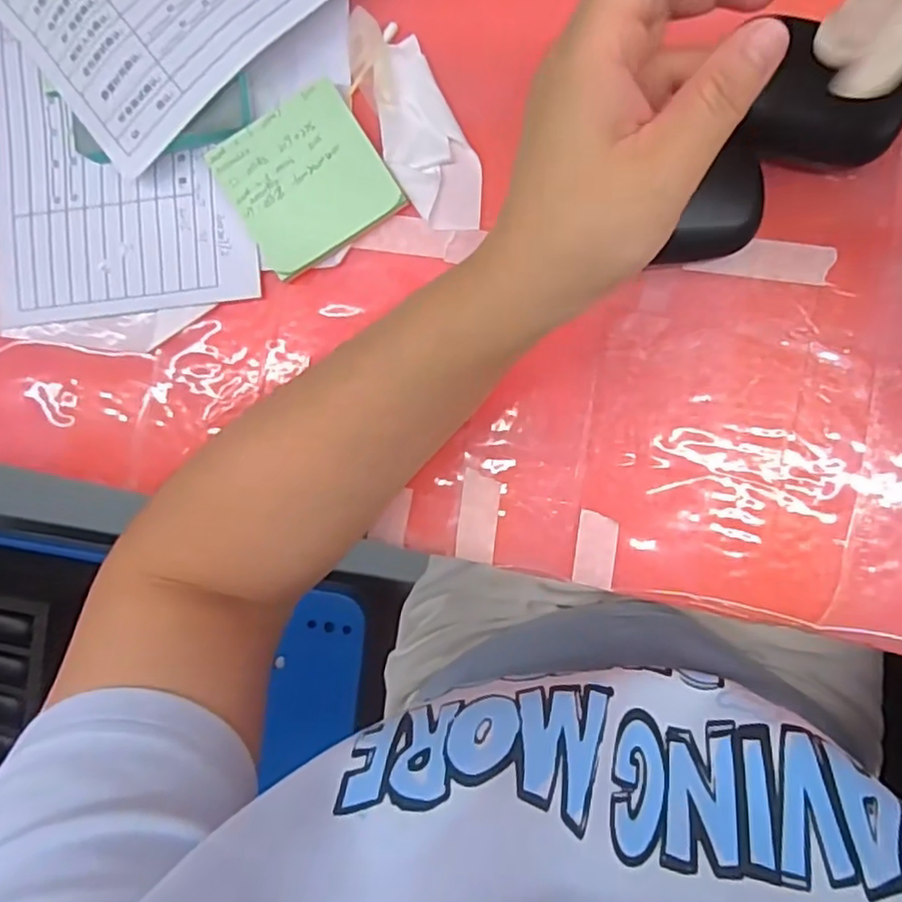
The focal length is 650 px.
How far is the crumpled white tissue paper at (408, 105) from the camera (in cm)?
33.3
